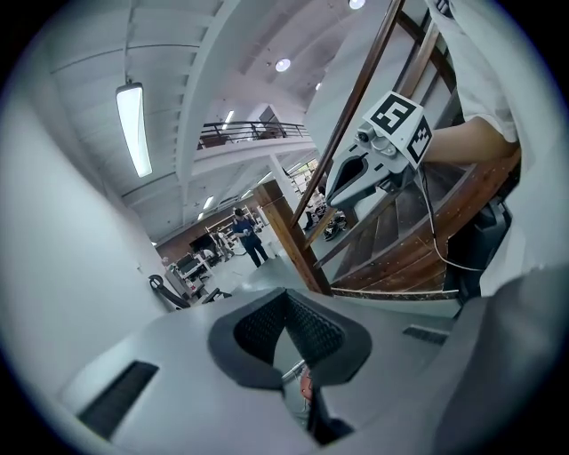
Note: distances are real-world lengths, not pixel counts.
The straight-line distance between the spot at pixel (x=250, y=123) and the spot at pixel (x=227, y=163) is 2.0m.
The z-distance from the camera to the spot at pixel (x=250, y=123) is 3.5m.
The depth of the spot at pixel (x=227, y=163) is 2.7m.
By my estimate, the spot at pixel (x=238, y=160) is 2.9m from the camera.
